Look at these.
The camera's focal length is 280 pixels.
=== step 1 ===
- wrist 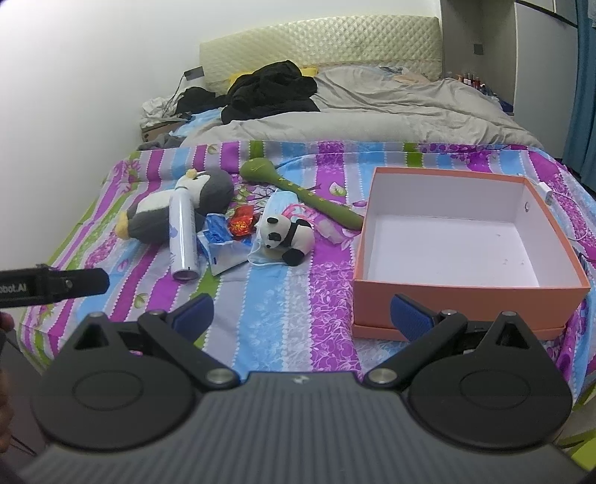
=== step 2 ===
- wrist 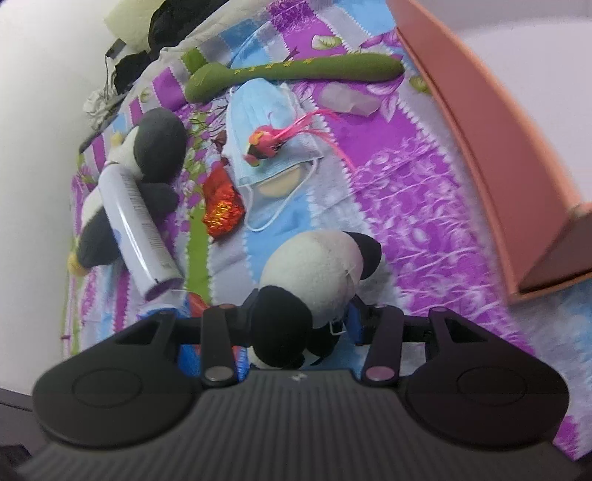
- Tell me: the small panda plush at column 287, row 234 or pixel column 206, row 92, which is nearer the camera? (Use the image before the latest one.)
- The small panda plush at column 287, row 234.
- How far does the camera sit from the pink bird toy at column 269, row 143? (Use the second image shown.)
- 24.6 cm.
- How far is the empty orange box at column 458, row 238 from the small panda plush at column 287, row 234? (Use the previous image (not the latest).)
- 33.6 cm.
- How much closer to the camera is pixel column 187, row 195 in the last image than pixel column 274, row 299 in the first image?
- 8.2 cm.
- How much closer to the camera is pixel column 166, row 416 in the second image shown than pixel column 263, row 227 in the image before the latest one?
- 44.9 cm.
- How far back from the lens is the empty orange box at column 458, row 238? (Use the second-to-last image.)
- 48.6 cm.
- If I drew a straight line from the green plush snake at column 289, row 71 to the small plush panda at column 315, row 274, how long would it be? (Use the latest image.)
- 31.2 cm.
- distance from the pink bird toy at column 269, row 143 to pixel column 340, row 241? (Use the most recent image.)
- 15.2 cm.
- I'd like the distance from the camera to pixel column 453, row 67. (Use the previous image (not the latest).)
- 161.0 cm.
